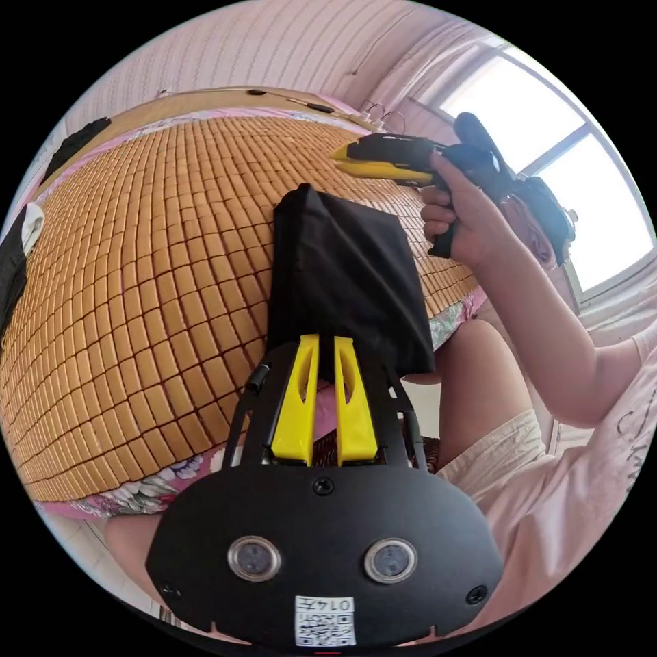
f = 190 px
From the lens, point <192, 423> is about 0.148 m away.
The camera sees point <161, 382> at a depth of 0.144 m.
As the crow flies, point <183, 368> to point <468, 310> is 0.587 m.
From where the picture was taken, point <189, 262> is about 0.188 m away.
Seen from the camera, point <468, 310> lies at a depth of 0.430 m.
